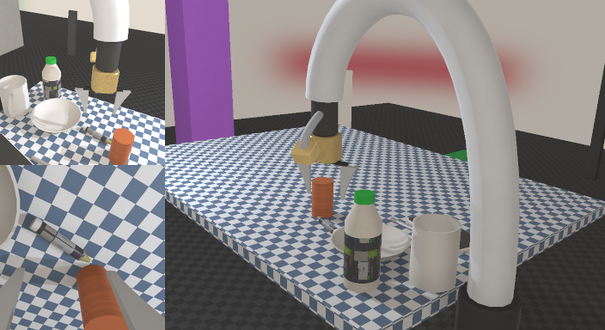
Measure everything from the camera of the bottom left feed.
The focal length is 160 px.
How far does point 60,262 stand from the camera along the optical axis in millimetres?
207

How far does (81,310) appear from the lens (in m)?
0.177

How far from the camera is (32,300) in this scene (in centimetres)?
23.9

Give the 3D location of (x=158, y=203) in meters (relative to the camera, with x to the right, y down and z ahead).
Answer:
(0.078, -0.047, 0.183)

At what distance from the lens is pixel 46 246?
0.191m

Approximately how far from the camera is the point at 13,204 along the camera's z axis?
0.138m

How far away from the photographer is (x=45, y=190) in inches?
6.13

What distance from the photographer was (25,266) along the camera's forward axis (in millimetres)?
203

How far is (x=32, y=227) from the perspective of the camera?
16.0 cm

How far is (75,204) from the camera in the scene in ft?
0.554

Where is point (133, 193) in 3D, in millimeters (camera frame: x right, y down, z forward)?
(51, -55, 173)
